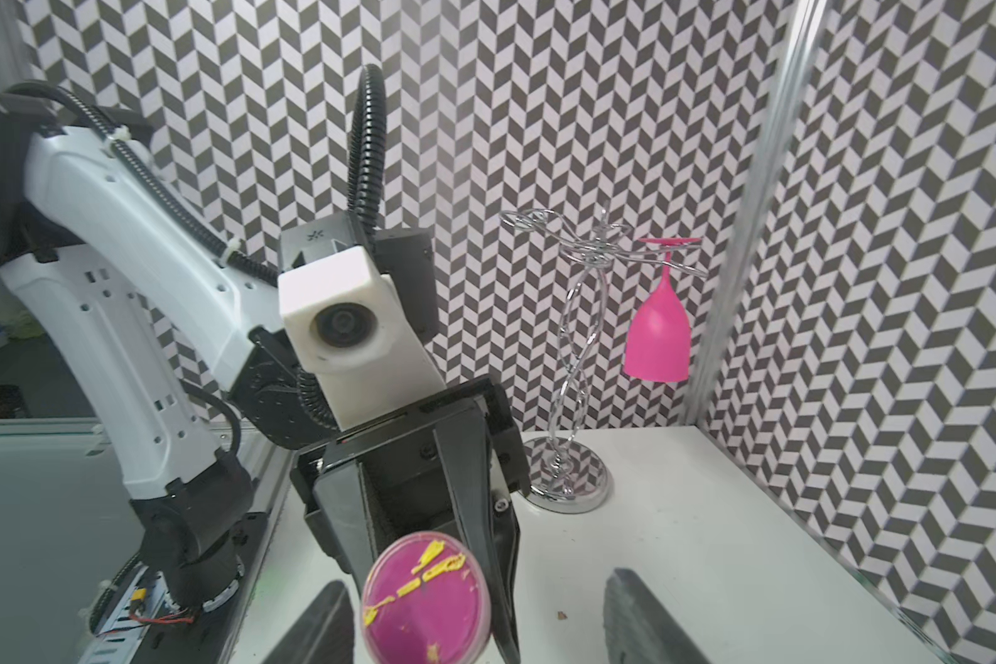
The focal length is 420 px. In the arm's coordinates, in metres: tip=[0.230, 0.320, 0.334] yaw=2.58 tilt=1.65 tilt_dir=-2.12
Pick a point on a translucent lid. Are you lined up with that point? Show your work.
Translucent lid: pixel (422, 607)
Spot straight below the gripper: (463, 659)
Offset right in the picture ~ -0.010 m
Offset up in the picture ~ 0.009 m
Picture right, in the arm's axes = (cos(yaw), sin(yaw)) = (cos(2.58), sin(2.58)) = (-0.846, 0.533)
Picture up, in the arm's axes = (-sin(yaw), cos(yaw)) = (-0.533, -0.846)
Move = offset right * picture right + offset up * picture up = -0.010 * (-0.846, 0.533) + 0.009 * (-0.533, -0.846) = (0.004, -0.013) m
Target = tip + move = (0.230, 0.320) + (0.004, -0.013) = (0.234, 0.307) m
Length of the move = sqrt(0.004**2 + (-0.013)**2) = 0.014 m
Lined up (within 0.02 m)? 0.014 < 0.02, so yes
